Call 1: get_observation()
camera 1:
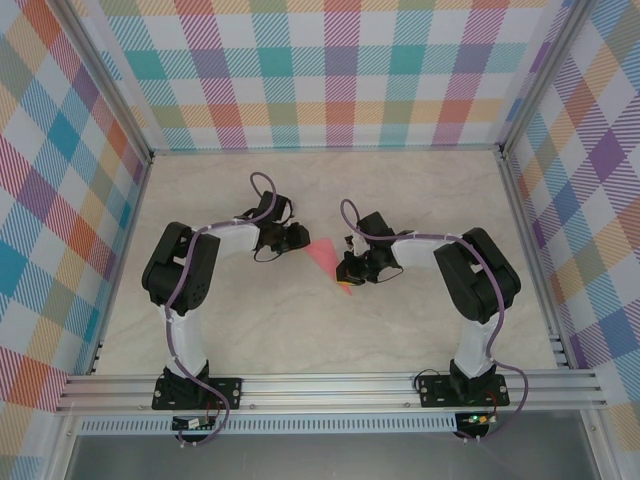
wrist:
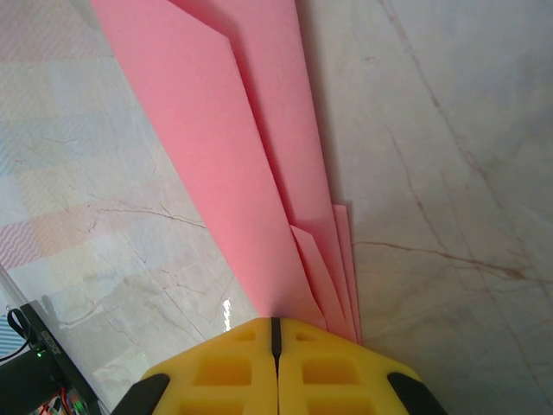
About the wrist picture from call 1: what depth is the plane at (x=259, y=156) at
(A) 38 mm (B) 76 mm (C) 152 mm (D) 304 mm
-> B
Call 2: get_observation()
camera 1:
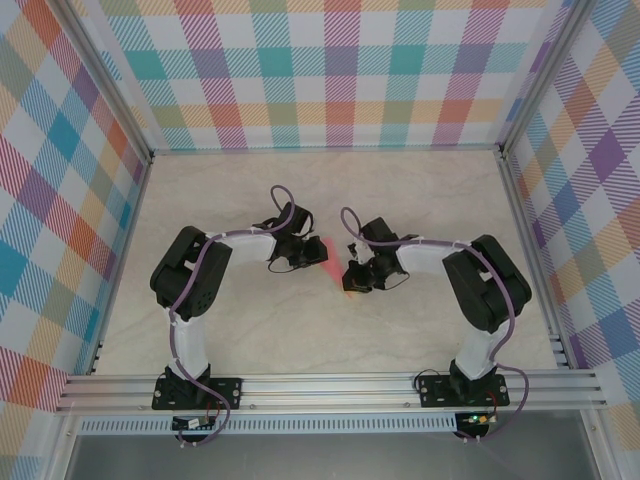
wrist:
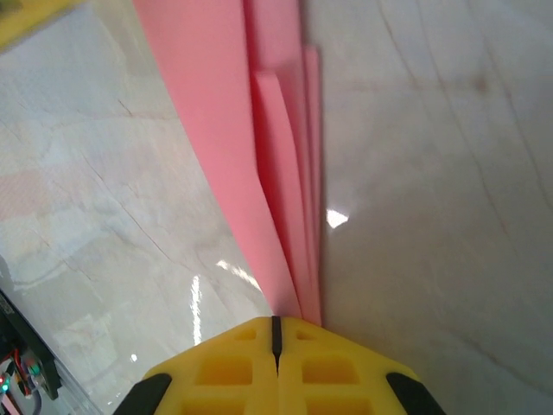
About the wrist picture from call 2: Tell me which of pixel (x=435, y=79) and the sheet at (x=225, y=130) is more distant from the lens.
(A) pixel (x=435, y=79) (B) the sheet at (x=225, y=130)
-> B
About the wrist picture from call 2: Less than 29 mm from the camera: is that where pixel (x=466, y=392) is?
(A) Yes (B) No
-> B
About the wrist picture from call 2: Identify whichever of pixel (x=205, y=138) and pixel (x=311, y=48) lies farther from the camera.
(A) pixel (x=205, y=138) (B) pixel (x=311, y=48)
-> A
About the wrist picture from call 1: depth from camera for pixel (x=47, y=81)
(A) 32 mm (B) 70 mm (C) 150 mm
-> C
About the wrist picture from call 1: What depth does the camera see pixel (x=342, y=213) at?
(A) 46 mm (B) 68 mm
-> B
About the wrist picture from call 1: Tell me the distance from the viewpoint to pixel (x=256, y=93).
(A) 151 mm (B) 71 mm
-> B
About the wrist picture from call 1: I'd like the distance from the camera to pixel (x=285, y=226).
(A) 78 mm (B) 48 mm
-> A
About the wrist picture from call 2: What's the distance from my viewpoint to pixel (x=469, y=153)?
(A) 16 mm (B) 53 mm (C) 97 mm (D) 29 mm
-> B
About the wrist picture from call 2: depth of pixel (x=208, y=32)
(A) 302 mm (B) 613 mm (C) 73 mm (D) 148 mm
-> C
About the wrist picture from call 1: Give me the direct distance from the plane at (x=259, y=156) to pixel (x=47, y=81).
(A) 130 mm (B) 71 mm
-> A
